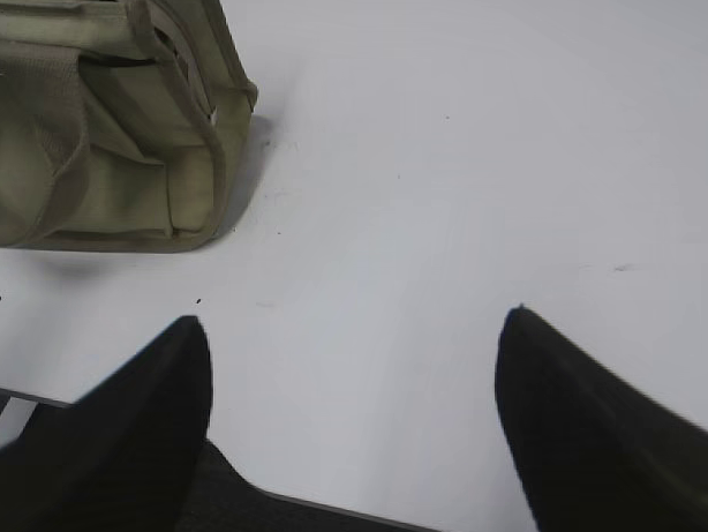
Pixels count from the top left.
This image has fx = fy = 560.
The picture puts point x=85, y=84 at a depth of 31.2 centimetres.
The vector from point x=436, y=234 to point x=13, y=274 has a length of 31.6 centimetres.
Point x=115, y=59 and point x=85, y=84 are 2.8 centimetres apart.
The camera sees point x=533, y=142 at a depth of 45.5 centimetres.
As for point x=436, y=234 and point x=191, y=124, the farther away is point x=436, y=234.
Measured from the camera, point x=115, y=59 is 29.9 centimetres away.
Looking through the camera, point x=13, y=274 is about 42.9 centimetres away.
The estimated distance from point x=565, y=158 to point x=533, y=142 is 2.9 centimetres.
